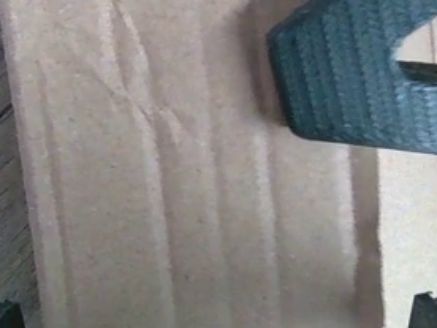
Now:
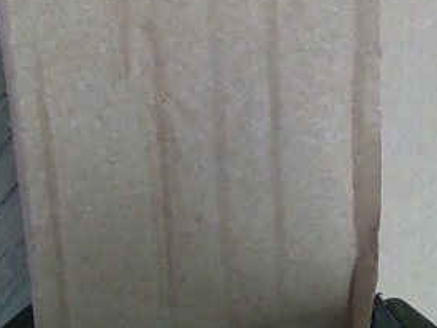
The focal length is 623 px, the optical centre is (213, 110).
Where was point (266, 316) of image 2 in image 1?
moved
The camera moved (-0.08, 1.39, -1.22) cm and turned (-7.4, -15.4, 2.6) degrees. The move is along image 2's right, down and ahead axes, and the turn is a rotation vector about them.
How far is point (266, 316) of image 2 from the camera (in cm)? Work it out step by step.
In image 1: it moved, so can't triangulate
Estimated depth ≈ 8.3 cm
